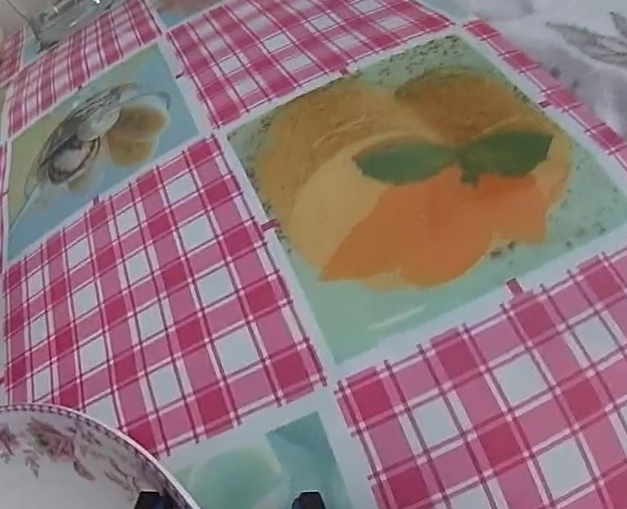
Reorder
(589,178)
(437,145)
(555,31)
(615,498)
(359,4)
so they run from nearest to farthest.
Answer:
(615,498), (589,178), (437,145), (555,31), (359,4)

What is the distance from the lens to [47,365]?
169 mm

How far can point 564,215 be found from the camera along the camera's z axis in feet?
0.48

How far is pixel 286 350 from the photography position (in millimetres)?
146

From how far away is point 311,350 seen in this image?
0.472 feet

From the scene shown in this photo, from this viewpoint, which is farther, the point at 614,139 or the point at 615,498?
the point at 614,139

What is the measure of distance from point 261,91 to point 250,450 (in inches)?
6.17

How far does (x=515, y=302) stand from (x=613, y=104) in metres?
0.10

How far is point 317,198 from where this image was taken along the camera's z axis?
0.17 metres

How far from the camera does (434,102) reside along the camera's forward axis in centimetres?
18.8

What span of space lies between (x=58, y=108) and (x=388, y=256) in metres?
0.24

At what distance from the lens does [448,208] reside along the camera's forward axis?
15.9 centimetres

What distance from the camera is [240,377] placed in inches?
5.69

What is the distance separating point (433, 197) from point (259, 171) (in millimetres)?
67

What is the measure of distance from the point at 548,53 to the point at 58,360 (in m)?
0.24

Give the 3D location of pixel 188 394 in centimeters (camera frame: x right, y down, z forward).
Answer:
(-3.8, 4.3, 14.6)

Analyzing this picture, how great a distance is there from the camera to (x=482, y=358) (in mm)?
130

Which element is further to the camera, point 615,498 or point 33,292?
point 33,292

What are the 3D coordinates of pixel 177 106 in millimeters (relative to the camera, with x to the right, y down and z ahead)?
(-63, -76, 234)

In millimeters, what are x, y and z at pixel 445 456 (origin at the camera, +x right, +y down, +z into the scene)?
(35, 49, 117)

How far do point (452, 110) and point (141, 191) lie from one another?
0.428 feet

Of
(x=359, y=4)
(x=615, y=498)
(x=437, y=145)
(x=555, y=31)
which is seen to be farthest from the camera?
(x=359, y=4)
